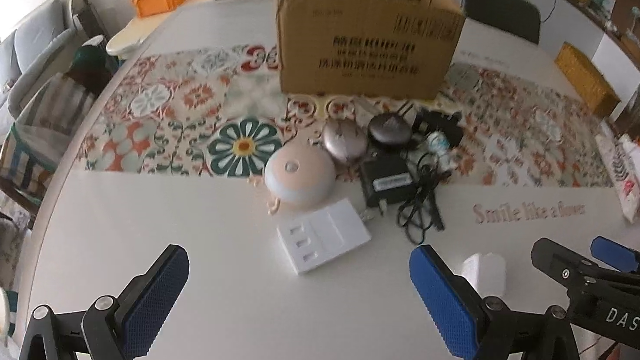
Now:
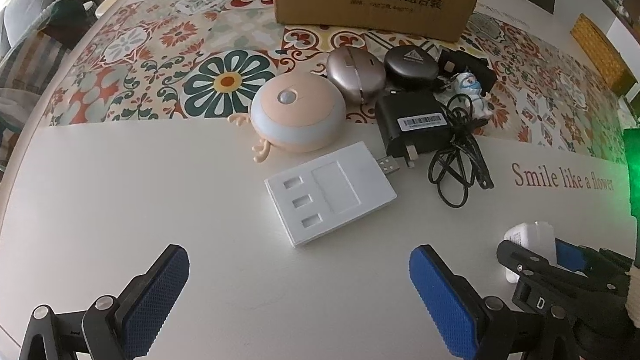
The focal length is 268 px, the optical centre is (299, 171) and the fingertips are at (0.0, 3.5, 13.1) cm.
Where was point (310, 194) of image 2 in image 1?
[309, 238]
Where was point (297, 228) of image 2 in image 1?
[300, 261]
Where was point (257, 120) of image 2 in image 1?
[270, 183]
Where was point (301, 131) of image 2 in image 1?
[302, 192]
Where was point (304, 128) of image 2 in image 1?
[304, 190]
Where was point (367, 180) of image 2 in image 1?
[349, 227]
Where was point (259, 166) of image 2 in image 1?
[271, 217]
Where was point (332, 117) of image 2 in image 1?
[324, 181]
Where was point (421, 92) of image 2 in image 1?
[395, 155]
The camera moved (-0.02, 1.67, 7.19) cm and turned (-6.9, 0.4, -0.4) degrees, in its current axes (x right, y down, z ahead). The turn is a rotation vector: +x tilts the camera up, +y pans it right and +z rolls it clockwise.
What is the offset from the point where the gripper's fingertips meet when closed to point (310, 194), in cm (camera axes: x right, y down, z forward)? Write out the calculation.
In image 1: (309, 238)
Lens distortion: too large to triangulate
Depth ≈ 16.8 cm
Right of the camera = (x - centre x) * depth / focal length = (310 - 299) * 16.8 / 268 = 0.7 cm
Down from the camera = (y - centre y) * depth / focal length = (194 - 171) * 16.8 / 268 = 1.4 cm
From the fingertips = (right, down, depth) - fingertips = (0.7, 1.4, 16.8) - (0.0, 3.5, 13.1) = (0.7, -2.1, 3.7) cm
Between the fingers? no
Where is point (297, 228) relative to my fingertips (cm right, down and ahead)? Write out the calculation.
In image 1: (300, 261)
Lens distortion: small
Without the rotation = (300, 261) rotated by (6.9, -0.4, 0.4) degrees = (298, 226)
Disparity in y = 226 - 228 = -2 px, too small to triangulate
Depth ≈ 15.8 cm
Right of the camera = (x - centre x) * depth / focal length = (297 - 299) * 15.8 / 268 = -0.1 cm
Down from the camera = (y - centre y) * depth / focal length = (228 - 171) * 15.8 / 268 = 3.4 cm
From the fingertips = (right, down, depth) - fingertips = (-0.1, 3.4, 15.8) - (0.0, 3.5, 13.1) = (-0.1, -0.1, 2.7) cm
Between the fingers? no
